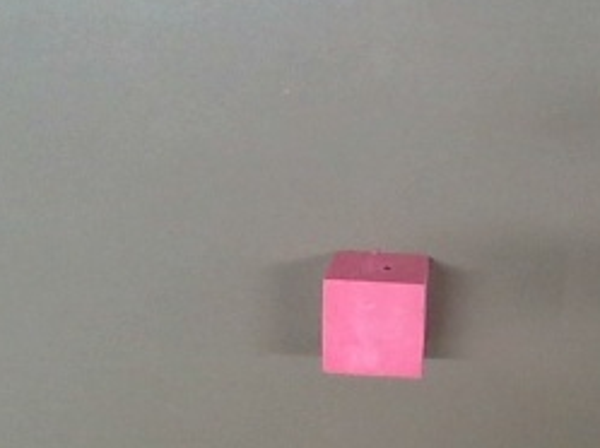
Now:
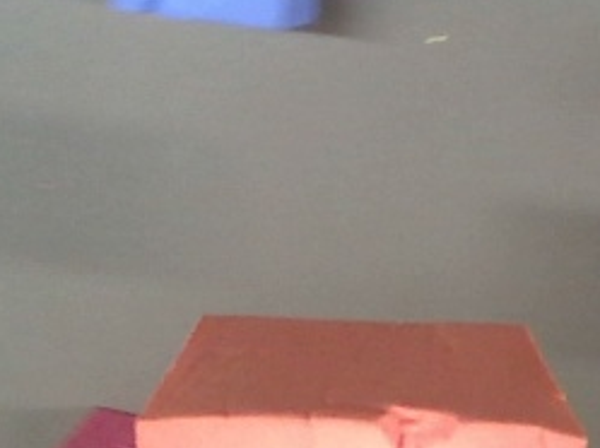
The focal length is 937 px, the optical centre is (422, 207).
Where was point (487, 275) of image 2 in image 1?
out of view
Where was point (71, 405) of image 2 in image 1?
[318, 255]
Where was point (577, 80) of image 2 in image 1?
out of view
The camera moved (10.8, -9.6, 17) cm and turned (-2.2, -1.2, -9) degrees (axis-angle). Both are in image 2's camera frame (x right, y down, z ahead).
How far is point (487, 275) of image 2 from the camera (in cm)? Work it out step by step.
Match in image 1: out of view, so can't triangulate
Depth: about 40.3 cm
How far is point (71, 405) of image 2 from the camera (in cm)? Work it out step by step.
Match in image 1: (318, 255)
Lens distortion: small
Corrected for the turn = (318, 255) rotated by (2.2, 1.2, 9) degrees = (334, 204)
Disparity in x = 334 - 71 = 263 px
Pixels from centre = 334 - 422 = -88 px
Depth = (focal length * move right - pixels from centre * move ahead) / disparity = (937 * 10.8 - (-88) * 17) / 263 = (10119.6 - (-1496)) / 263 = 11615.6 / 263 = 44.2 cm
